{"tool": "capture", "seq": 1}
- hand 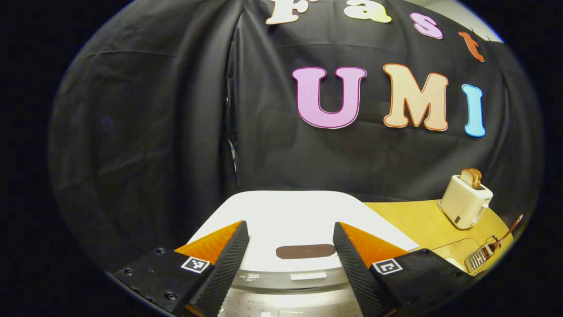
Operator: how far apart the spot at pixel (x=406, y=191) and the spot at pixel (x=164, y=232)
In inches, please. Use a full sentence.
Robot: Between the spot at pixel (x=406, y=191) and the spot at pixel (x=164, y=232), the distance is 40.2 in.
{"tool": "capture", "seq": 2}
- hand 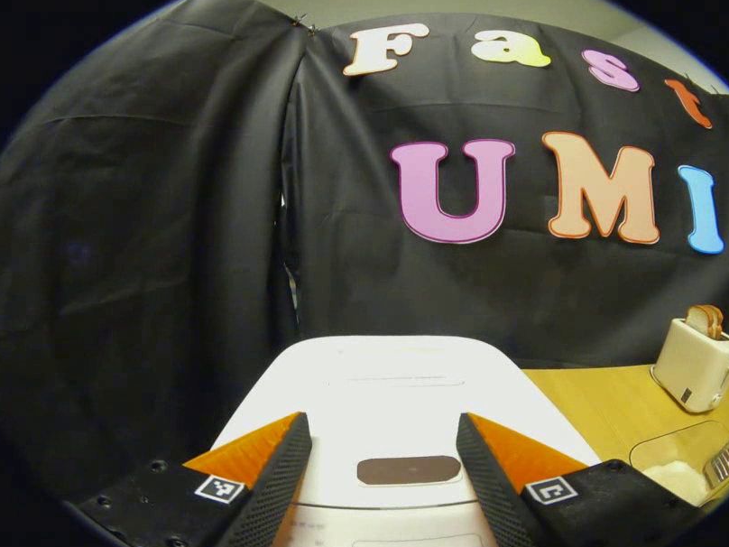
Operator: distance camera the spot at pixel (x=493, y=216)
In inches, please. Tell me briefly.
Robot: The spot at pixel (x=493, y=216) sits 23.2 in from the camera.
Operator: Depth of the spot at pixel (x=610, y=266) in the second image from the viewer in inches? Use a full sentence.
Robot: The estimated depth of the spot at pixel (x=610, y=266) in the second image from the camera is 19.4 in.
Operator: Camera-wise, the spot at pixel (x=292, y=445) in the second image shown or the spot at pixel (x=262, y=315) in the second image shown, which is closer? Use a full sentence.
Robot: Of the spot at pixel (x=292, y=445) in the second image shown and the spot at pixel (x=262, y=315) in the second image shown, the shallower in depth is the spot at pixel (x=292, y=445) in the second image shown.
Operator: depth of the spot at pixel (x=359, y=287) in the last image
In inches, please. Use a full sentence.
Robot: From the lens, the spot at pixel (x=359, y=287) in the last image is about 27.3 in away.
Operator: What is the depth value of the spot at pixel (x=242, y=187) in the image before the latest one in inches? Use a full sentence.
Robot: The spot at pixel (x=242, y=187) in the image before the latest one has a depth from the camera of 29.1 in.
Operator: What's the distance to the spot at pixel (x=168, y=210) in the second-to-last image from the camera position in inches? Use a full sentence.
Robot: The estimated depth of the spot at pixel (x=168, y=210) in the second-to-last image from the camera is 19.5 in.
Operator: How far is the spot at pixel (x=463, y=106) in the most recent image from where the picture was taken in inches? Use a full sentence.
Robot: The distance between the lens and the spot at pixel (x=463, y=106) in the most recent image is 22.4 in.
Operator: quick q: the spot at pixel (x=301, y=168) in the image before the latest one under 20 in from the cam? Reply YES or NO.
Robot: NO
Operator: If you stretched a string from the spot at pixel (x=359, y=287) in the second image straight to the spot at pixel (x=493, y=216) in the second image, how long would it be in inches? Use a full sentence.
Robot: Measured point to point, the spot at pixel (x=359, y=287) in the second image and the spot at pixel (x=493, y=216) in the second image are 14.4 in apart.
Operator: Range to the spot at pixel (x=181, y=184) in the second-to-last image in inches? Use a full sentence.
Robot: The camera is separated from the spot at pixel (x=181, y=184) in the second-to-last image by 21.6 in.
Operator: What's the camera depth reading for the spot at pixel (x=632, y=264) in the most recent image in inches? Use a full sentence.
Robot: Seen from the camera, the spot at pixel (x=632, y=264) in the most recent image lies at a depth of 18.3 in.
